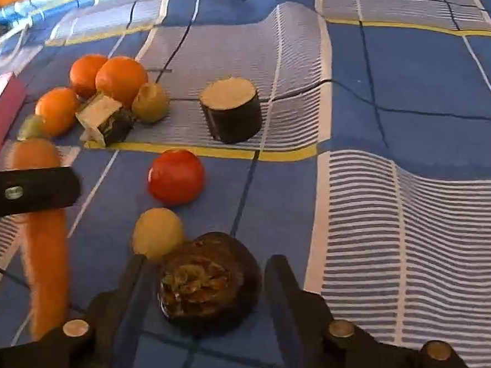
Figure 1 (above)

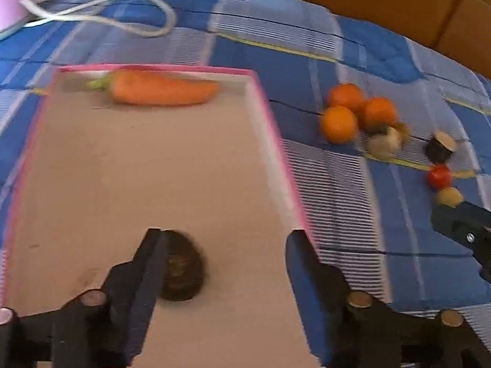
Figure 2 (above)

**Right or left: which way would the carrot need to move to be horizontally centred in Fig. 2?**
Right.

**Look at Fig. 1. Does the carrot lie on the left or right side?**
Left.

